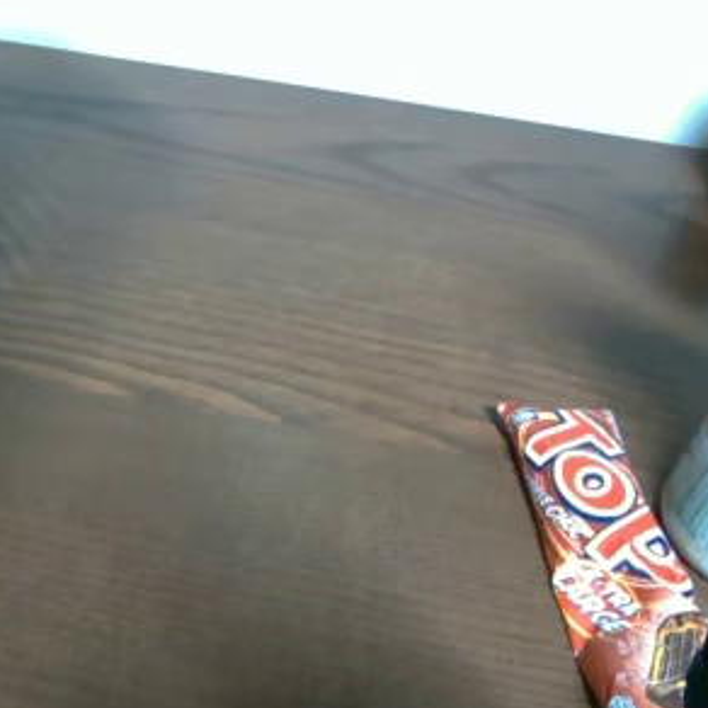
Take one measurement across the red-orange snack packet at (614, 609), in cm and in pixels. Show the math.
Physical size ≈ 4.2 cm
Edges: (567, 625), (692, 584)
Size in the image = sqrt((692 - 567)^2 + (625 - 584)^2) = 132 px
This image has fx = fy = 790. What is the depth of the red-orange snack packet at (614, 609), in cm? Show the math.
Distance from the camera = focal length * physical size / size in the image = 790 * 4.2 / 132 = 25.1 cm
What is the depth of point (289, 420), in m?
0.32
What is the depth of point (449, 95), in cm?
58.4
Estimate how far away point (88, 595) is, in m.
0.26
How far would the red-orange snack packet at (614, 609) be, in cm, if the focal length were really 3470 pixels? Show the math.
Distance from the camera = focal length * physical size / size in the image = 3470 * 4.2 / 132 = 110.4 cm
